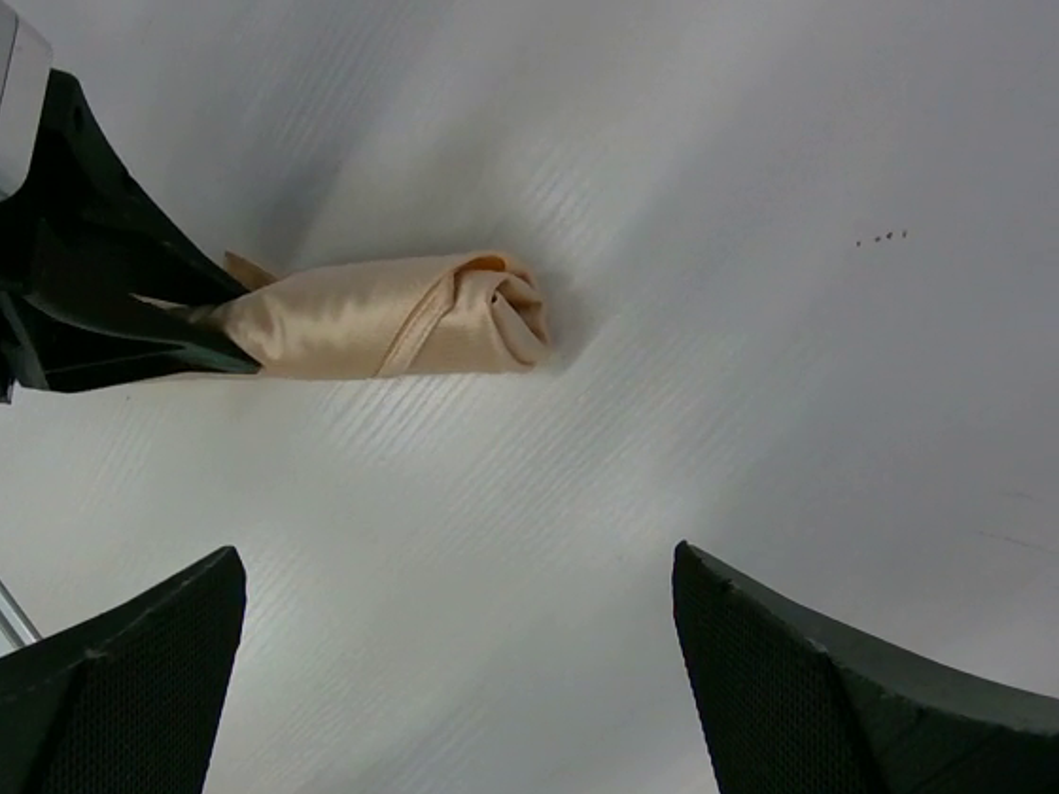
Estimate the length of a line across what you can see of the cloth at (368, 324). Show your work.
Real size ≈ 4.2 cm
Edge pixels: (367, 263), (369, 376)
Size in pixels = √((369 - 367)² + (376 - 263)²) = 113 px
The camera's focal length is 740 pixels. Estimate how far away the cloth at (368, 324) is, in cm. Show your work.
Depth = focal length · real size / size in pixels = 740 · 4.2 / 113 = 27.5 cm
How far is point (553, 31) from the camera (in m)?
0.251
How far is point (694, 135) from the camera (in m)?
0.238
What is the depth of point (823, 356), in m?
0.233
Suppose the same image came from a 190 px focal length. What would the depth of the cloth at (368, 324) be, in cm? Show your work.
Depth = focal length · real size / size in pixels = 190 · 4.2 / 113 = 7.1 cm
